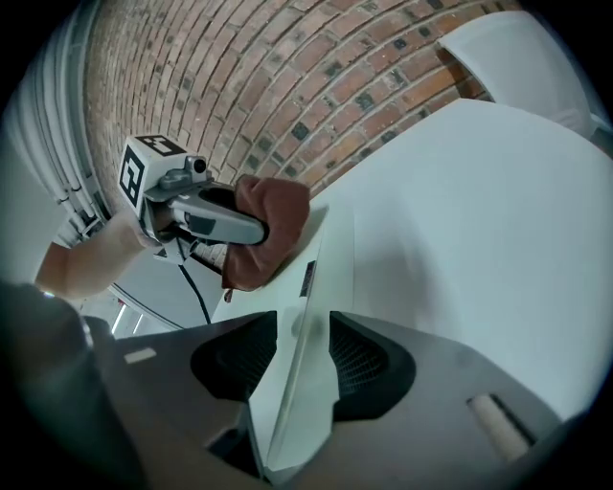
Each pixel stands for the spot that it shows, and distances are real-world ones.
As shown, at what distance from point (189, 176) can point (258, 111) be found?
341 millimetres

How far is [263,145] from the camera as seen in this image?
387 mm

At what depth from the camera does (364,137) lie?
1.056 ft

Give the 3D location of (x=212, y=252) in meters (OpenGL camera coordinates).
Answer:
(-0.696, -0.066, -0.963)

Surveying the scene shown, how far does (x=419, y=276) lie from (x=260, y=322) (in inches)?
5.38

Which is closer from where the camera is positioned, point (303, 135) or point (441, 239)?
point (441, 239)

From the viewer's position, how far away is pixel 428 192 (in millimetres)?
144

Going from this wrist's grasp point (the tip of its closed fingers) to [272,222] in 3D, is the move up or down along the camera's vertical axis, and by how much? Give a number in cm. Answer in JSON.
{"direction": "up", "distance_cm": 7.3}

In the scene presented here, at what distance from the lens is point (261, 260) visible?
0.526 feet

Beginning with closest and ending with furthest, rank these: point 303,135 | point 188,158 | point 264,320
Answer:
point 264,320 → point 188,158 → point 303,135

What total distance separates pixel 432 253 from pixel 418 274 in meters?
0.025

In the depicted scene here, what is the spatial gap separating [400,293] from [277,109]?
47.7 cm

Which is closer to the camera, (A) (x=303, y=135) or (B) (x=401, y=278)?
(B) (x=401, y=278)

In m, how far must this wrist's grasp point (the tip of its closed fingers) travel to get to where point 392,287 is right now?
0.094

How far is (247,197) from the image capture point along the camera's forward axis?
12.9 centimetres

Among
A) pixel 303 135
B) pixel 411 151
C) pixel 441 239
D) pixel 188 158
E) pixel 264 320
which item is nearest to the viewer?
pixel 264 320

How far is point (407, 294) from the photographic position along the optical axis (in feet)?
0.366

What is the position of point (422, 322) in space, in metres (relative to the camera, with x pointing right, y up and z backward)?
(0.093, -0.063, -0.089)

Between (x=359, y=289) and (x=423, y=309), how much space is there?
7.2cm

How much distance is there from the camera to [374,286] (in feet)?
0.472

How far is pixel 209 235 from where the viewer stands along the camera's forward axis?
12.9cm

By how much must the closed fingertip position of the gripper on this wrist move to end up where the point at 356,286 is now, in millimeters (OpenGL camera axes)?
(66, 2, -54)

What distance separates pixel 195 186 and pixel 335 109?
0.367 m

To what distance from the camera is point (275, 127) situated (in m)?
0.343

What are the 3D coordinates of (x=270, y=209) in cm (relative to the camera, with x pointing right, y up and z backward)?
(-3.4, 3.3, -13.4)

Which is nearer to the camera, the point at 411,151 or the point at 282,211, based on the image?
the point at 282,211

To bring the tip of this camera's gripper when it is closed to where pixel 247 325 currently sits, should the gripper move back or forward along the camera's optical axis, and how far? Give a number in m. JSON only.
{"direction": "back", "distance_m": 0.036}
